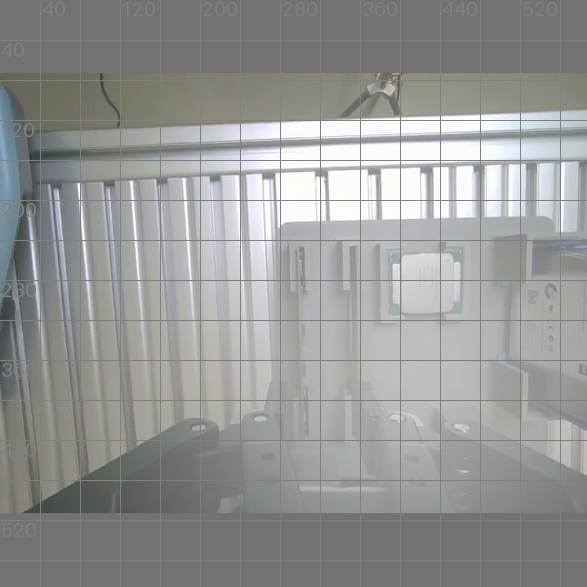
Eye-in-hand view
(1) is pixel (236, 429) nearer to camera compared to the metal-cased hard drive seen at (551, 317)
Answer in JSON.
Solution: {"result": true}
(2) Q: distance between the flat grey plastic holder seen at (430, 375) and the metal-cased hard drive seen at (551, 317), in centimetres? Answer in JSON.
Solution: {"result_cm": 9.1}
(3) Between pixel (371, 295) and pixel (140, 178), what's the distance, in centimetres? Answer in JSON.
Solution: {"result_cm": 19.5}
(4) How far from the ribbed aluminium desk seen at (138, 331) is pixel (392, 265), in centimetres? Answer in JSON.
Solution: {"result_cm": 19.8}
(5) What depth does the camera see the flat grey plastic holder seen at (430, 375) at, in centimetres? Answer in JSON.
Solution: {"result_cm": 27.7}
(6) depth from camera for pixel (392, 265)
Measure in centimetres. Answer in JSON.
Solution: {"result_cm": 25.8}
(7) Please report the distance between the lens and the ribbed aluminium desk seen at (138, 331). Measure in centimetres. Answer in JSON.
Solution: {"result_cm": 28.1}
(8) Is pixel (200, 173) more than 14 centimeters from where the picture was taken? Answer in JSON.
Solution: {"result": true}
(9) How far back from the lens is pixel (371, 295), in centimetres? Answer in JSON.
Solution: {"result_cm": 27.1}
